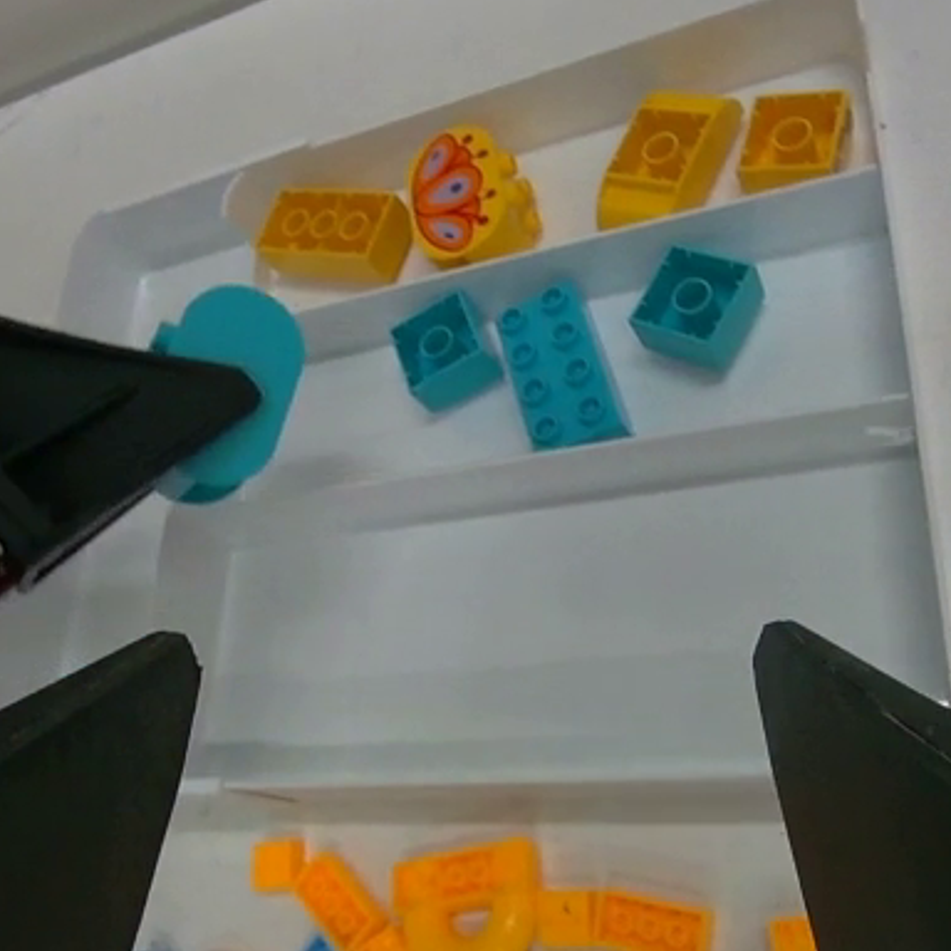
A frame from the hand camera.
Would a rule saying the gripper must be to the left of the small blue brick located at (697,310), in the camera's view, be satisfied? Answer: yes
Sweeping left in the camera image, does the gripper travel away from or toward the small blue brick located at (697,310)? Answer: away from
